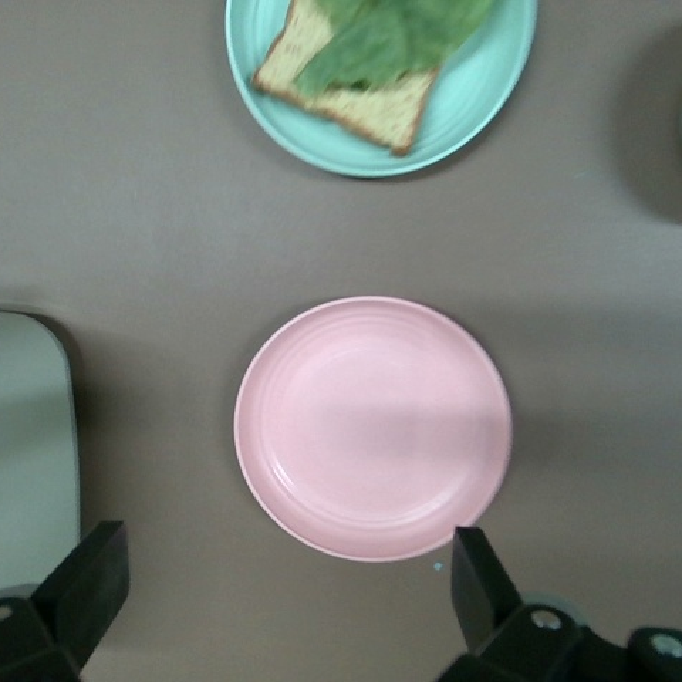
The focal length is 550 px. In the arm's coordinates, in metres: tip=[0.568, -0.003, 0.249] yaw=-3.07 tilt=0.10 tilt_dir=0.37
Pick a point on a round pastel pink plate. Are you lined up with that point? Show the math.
Round pastel pink plate: at (372, 408)
Spot straight below the gripper: (343, 390)
Gap right in the picture ≈ 0.021 m
Gap up in the picture ≈ -0.015 m
Picture right, in the arm's axes = (cos(yaw), sin(yaw)) = (cos(-3.07), sin(-3.07)) = (-0.997, -0.072)
Picture up, in the arm's axes = (-sin(yaw), cos(yaw)) = (0.072, -0.997)
Move = gap right × picture right + gap up × picture up = 0.021 × (-0.997, -0.072) + (-0.015) × (0.072, -0.997) = (-0.022, 0.013) m
Goal = tip + move = (0.568, -0.003) + (-0.022, 0.013) = (0.546, 0.010) m
Distance to move = √((-0.022)² + 0.013²) = 0.026 m
Lined up (within 0.02 m)? 0.026 ≥ 0.02, so no
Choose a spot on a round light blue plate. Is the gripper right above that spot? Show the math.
Round light blue plate: at (473, 85)
Spot straight below the gripper: (343, 390)
Gap right in the picture ≈ 0.091 m
Gap up in the picture ≈ 0.212 m
Picture right, in the arm's axes = (cos(yaw), sin(yaw)) = (cos(-3.07), sin(-3.07)) = (-0.997, -0.072)
Picture up, in the arm's axes = (-sin(yaw), cos(yaw)) = (0.072, -0.997)
Move = gap right × picture right + gap up × picture up = 0.091 × (-0.997, -0.072) + 0.212 × (0.072, -0.997) = (-0.075, -0.218) m
Goal = tip + move = (0.568, -0.003) + (-0.075, -0.218) = (0.493, -0.221) m
Distance to move = √((-0.075)² + (-0.218)²) = 0.231 m
Lined up (within 0.02 m)? 0.231 ≥ 0.02, so no
